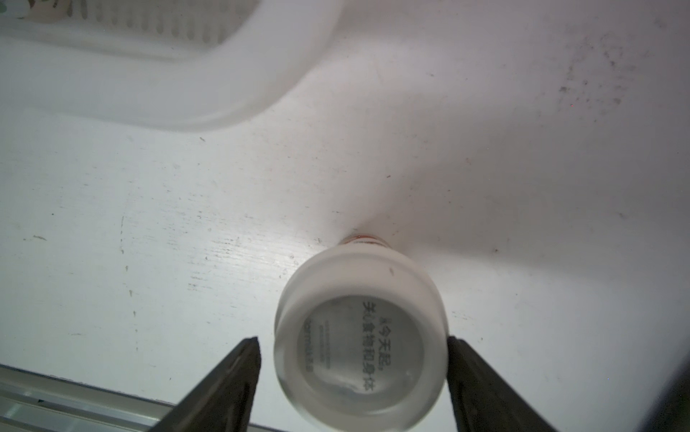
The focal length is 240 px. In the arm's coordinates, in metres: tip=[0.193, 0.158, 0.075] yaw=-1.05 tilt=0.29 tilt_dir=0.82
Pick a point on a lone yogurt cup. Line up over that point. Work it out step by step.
Lone yogurt cup: pixel (360, 332)
Where the gripper would land: (347, 352)
Offset right in the picture ~ 0.005 m
Offset up in the picture ~ 0.012 m
Picture right, in the arm's axes = (cos(yaw), sin(yaw)) = (cos(-1.05), sin(-1.05)) = (0.498, -0.867)
Picture up, in the arm's axes = (-sin(yaw), cos(yaw)) = (0.867, 0.498)
Move = offset right * picture right + offset up * picture up = 0.005 * (0.498, -0.867) + 0.012 * (0.867, 0.498) = (0.013, 0.002) m
Goal = tip + move = (0.193, 0.158) + (0.013, 0.002) = (0.206, 0.160) m
Length of the move = sqrt(0.013**2 + 0.002**2) = 0.013 m
Already lined up (within 0.02 m)? 0.013 < 0.02, so yes
